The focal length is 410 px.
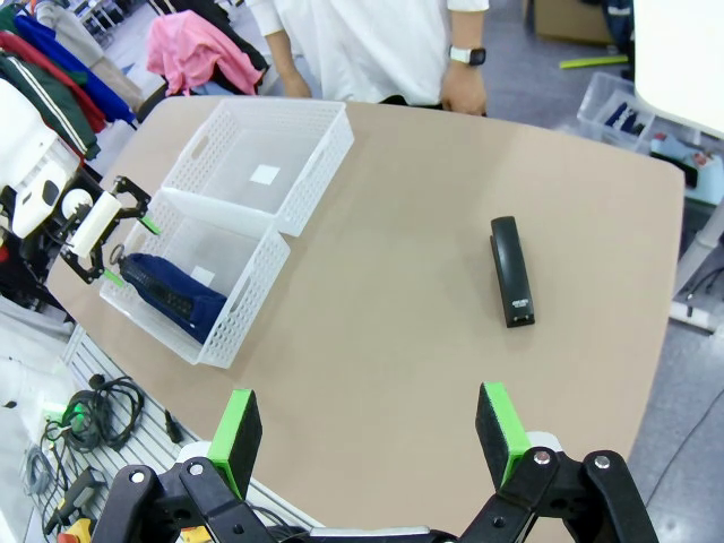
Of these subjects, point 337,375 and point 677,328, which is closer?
point 337,375

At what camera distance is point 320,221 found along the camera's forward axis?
59.2 cm

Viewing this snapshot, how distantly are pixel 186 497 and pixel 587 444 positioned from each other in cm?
40.8

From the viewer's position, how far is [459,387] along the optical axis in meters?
0.432

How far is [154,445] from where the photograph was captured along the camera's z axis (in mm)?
687

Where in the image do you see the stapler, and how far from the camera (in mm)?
[511, 273], 419 mm

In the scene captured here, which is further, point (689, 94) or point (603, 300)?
point (689, 94)

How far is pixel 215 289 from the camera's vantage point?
0.604m

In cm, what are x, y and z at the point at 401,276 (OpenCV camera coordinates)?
(4.8, -0.4, 51.2)

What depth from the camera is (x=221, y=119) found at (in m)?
0.706

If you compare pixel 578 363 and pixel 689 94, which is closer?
pixel 578 363

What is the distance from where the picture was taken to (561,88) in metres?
1.665

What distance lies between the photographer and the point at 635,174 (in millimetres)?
456

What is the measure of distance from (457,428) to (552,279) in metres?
0.201

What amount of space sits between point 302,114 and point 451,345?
0.443 metres

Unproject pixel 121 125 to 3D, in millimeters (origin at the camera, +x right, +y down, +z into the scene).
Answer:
(-1997, -1284, 2828)

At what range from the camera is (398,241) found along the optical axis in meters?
0.535

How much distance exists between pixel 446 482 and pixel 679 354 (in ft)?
3.990
